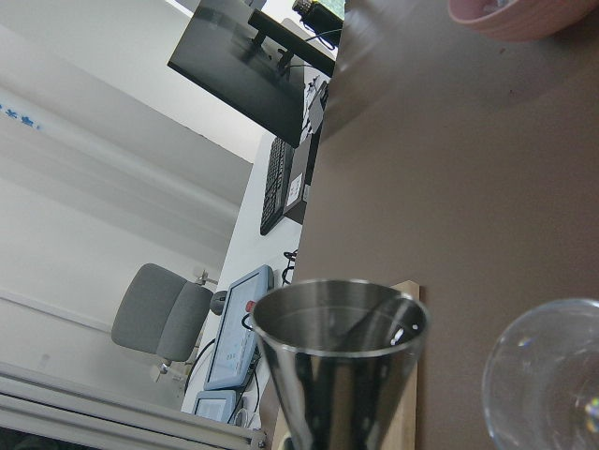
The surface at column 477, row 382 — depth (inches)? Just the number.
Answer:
15.2
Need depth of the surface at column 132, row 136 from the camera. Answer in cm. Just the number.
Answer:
239.0
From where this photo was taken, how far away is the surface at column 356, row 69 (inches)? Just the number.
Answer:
37.5
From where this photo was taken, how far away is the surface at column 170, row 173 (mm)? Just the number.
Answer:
2540
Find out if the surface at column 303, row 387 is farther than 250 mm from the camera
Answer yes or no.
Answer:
no
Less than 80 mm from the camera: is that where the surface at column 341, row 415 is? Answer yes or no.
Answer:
no
